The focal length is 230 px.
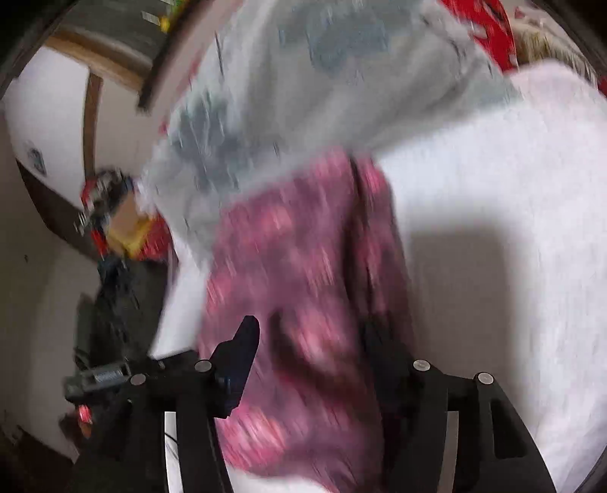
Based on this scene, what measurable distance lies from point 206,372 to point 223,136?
0.897ft

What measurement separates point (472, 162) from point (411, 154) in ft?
0.209

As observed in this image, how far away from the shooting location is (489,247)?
4.07 inches

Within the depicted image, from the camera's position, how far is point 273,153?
24.7cm

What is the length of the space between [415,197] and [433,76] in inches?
4.65

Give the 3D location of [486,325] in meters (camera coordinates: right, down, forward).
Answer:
(0.091, 0.035, 0.089)

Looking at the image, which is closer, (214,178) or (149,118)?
(214,178)

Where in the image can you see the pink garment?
[304, 266]

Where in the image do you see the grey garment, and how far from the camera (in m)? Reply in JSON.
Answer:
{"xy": [304, 95], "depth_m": 0.186}

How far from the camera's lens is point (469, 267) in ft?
0.361

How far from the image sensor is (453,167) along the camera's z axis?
0.141m

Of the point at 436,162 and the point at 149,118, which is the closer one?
the point at 436,162

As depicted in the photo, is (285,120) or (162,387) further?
(285,120)

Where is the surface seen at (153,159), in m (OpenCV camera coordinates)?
(-0.299, -0.192, 0.352)

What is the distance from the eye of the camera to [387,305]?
128 millimetres

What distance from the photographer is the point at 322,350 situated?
112 mm

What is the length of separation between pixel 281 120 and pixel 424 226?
17.7cm

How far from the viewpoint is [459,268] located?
0.114m

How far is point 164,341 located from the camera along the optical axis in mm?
528
